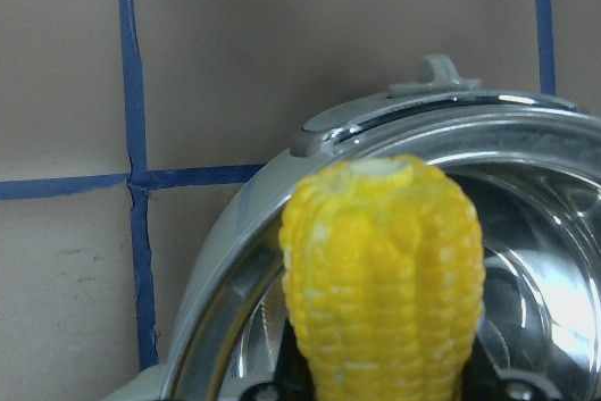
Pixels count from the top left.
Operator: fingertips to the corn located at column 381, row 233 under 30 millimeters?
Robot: no
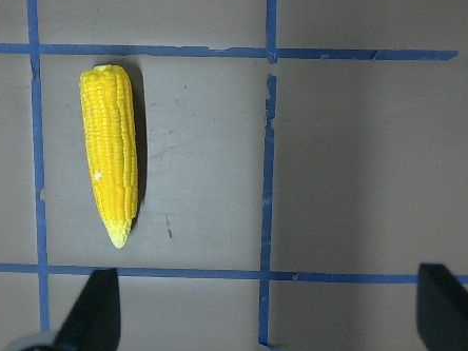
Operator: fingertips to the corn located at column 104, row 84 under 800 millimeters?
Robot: yes
